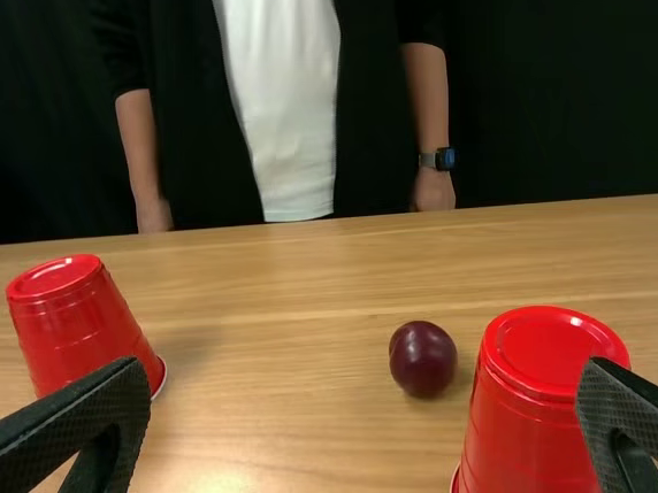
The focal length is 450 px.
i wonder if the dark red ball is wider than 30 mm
Yes.
